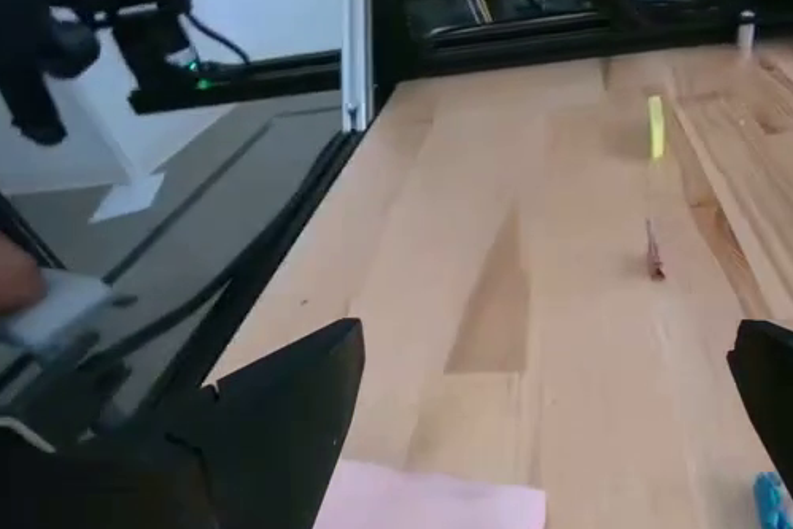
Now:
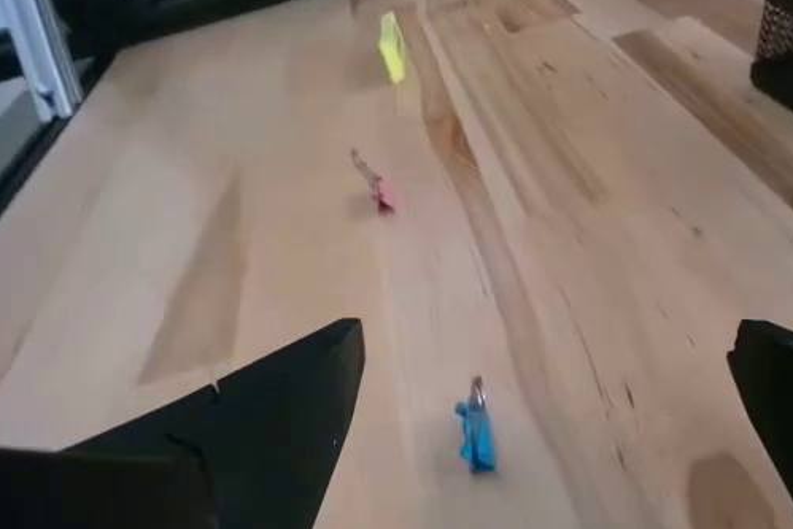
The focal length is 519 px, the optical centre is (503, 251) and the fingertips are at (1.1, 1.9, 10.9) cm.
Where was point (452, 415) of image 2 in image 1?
[741, 480]
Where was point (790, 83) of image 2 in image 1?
out of view
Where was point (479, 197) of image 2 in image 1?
[749, 286]
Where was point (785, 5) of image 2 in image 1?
out of view
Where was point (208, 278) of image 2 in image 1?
[498, 297]
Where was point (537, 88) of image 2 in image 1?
out of view
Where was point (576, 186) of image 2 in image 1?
out of view
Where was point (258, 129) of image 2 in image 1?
[527, 175]
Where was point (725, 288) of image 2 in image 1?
out of view
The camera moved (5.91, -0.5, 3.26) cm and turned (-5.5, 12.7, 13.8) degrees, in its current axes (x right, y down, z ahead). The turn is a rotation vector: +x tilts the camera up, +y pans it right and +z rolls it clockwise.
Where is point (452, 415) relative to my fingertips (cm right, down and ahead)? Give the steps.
Same point in image 1: (741, 480)
Lens distortion: small
Corrected for the turn = (741, 480) rotated by (5.5, -12.7, -13.8) degrees = (644, 365)
Parallax in x = 644 - 452 = 192 px
Pixels from centre = 644 - 503 = 141 px
Depth = (focal length * move right - pixels from centre * move ahead) / parallax = (519 * 5.91 - 141 * 3.26) / 192 = (3067.29 - 459.66) / 192 = 2607.63 / 192 = 13.6 cm
Right of the camera = (x - centre x) * depth / focal length = (452 - 503) * 13.6 / 519 = -1.3 cm
Down from the camera = (y - centre y) * depth / focal length = (415 - 251) * 13.6 / 519 = 4.3 cm
Offset = (right, down, depth) - fingertips = (-1.3, 4.3, 13.6) - (1.1, 1.9, 10.9) = (-2.4, 2.4, 2.7) cm
Between the fingers? no
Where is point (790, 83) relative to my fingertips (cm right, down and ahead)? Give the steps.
Same point in image 1: out of view, so can't triangulate
Estimated depth: about 19.4 cm
Right of the camera = (x - centre x) * depth / focal length = (790 - 503) * 19.4 / 519 = 10.7 cm
Down from the camera = (y - centre y) * depth / focal length = (83 - 251) * 19.4 / 519 = -6.3 cm
Offset = (right, down, depth) - fingertips = (10.7, -6.3, 19.4) - (1.1, 1.9, 10.9) = (9.6, -8.2, 8.5) cm
Between the fingers? no
